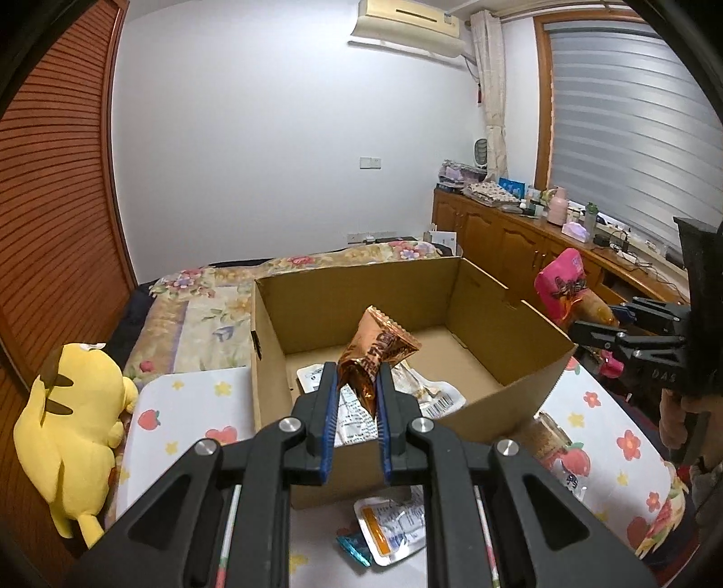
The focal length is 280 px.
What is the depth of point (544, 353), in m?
0.265
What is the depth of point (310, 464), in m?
0.064
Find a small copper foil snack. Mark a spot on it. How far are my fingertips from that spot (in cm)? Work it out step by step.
Where the fingertips would meet: at (358, 372), depth ~ 13.1 cm
Small copper foil snack: at (380, 339), depth ~ 13.1 cm
Ahead = object depth - fingertip depth = 13.1 - 13.1 = 0.0 cm
Right of the fingertips ~ 1.0 cm
Down from the fingertips ~ -1.6 cm
Straight-line distance = sqrt(ahead**2 + right**2 + down**2) = sqrt(0.0**2 + 1.0**2 + (-1.6)**2) = 1.9 cm
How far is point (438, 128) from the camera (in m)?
1.903
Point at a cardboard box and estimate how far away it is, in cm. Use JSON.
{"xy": [500, 352], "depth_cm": 33.7}
